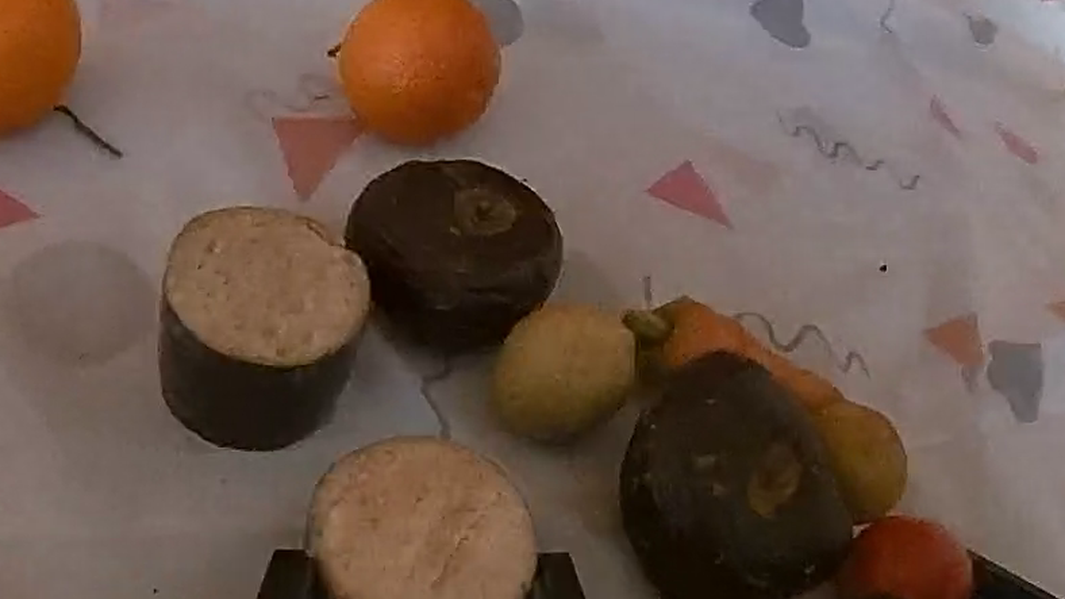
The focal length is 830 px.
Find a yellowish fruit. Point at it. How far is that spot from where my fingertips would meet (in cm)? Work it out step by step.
Where the fingertips would meet: at (415, 570), depth ≈ 13.1 cm
Yellowish fruit: at (561, 373), depth ≈ 14.6 cm
Ahead = object depth − fingertip depth = 14.6 − 13.1 = 1.5 cm
Right of the fingertips ≈ 2.6 cm
Down from the fingertips ≈ -3.1 cm
Total distance = √(ahead² + right² + down²) = √(1.5² + 2.6² + (-3.1)²) = 4.3 cm
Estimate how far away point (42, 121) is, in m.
0.17
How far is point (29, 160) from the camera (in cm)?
16.4
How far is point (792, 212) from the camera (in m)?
0.22
